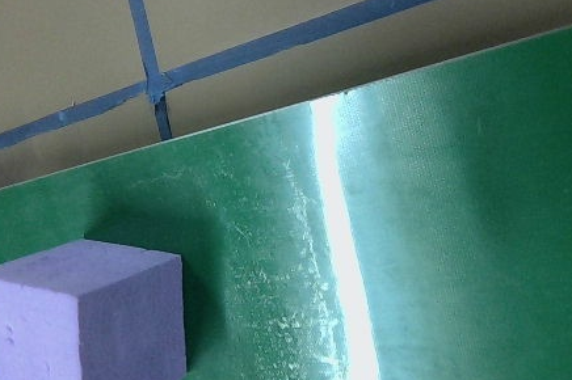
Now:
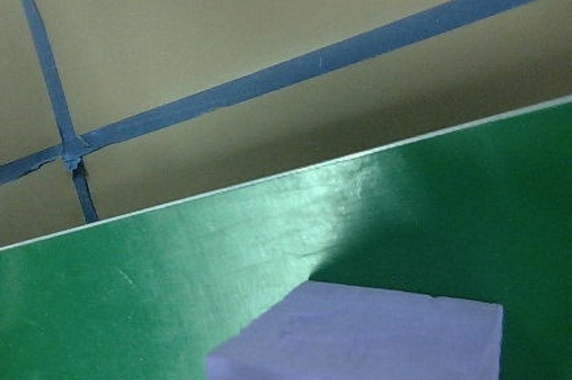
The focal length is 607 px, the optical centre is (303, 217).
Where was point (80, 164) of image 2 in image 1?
[162, 99]
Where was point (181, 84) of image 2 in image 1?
[262, 24]
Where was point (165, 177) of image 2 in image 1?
[242, 110]
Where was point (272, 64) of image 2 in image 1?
[348, 5]
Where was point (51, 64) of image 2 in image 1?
[141, 7]
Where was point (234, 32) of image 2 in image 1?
out of view
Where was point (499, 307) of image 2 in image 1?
moved
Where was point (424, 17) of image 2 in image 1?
out of view
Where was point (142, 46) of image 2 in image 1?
out of view
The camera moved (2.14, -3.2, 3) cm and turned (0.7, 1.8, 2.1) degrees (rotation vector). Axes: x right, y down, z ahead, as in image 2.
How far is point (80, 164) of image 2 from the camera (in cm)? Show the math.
Match in image 1: (162, 99)
Lens distortion: small
With the camera's turn undone = (162, 99) rotated by (-0.7, -1.8, -2.1) degrees = (138, 111)
Shift in x = 138 - 80 = 58 px
Pixels from centre = 138 - 303 = -165 px
Depth = (focal length * move right - pixels from centre * move ahead) / shift = (607 * 2.14 - (-165) * 3) / 58 = (1298.98 - (-495)) / 58 = 1793.98 / 58 = 30.9 cm
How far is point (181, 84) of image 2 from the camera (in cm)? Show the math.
Match in image 1: (262, 24)
Lens distortion: small
With the camera's turn undone = (262, 24) rotated by (-0.7, -1.8, -2.1) degrees = (236, 34)
Shift in x = 236 - 181 = 55 px
Pixels from centre = 236 - 303 = -67 px
Depth = (focal length * move right - pixels from centre * move ahead) / shift = (607 * 2.14 - (-67) * 3) / 55 = (1298.98 - (-201)) / 55 = 1499.98 / 55 = 27.3 cm
